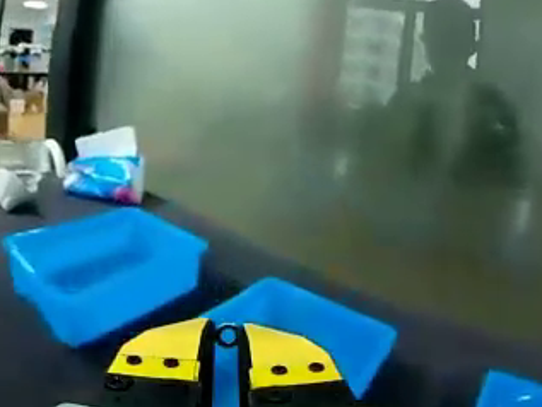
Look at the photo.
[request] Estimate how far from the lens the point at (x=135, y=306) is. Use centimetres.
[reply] The camera is 28.4 cm from the point at (x=135, y=306).
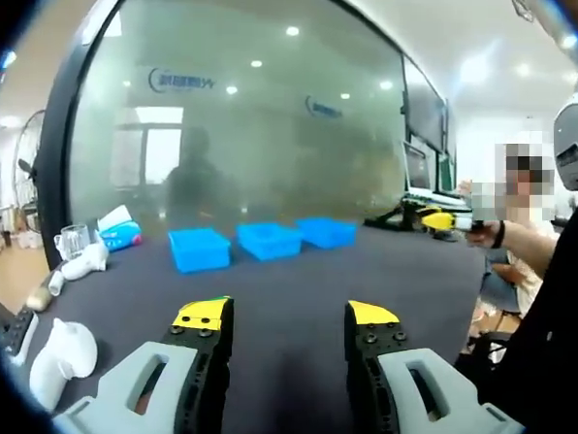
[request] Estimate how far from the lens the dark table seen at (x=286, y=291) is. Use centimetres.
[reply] The camera is 32.6 cm from the dark table seen at (x=286, y=291).
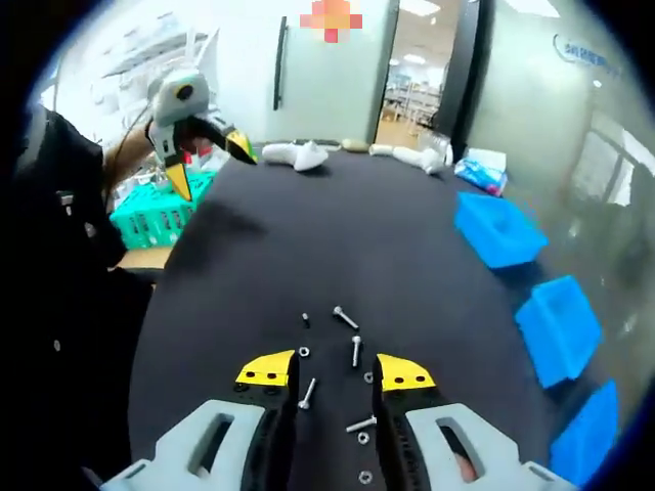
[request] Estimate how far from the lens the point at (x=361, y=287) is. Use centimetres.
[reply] The camera is 20.9 cm from the point at (x=361, y=287).
